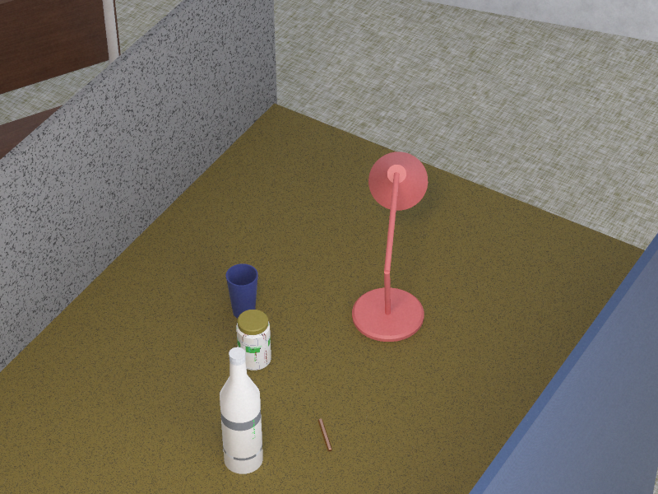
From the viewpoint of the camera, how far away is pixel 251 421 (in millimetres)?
3457

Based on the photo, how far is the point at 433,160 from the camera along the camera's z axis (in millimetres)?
5439

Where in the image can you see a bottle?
(241, 417)

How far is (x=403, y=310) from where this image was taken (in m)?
3.85

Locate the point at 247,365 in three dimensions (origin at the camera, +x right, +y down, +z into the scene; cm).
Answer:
(-16.7, 24.2, 373.8)

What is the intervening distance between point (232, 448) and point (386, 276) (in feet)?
1.57

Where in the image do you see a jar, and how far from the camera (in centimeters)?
(254, 338), 367.9 centimeters

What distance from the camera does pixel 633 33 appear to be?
585.5cm

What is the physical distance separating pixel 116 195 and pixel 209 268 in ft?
0.85

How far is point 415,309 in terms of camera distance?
384.9 centimetres

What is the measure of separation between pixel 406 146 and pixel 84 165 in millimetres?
1902

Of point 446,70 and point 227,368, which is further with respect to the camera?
point 446,70

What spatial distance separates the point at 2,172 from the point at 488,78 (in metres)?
2.52

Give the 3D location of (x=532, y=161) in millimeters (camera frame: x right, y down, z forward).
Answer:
(603, -252, 5433)

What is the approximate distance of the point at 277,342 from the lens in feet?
12.48

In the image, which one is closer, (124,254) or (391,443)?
(391,443)

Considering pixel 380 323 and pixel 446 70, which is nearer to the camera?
pixel 380 323

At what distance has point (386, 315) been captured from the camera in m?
3.83

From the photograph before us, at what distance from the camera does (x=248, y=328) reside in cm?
367.2
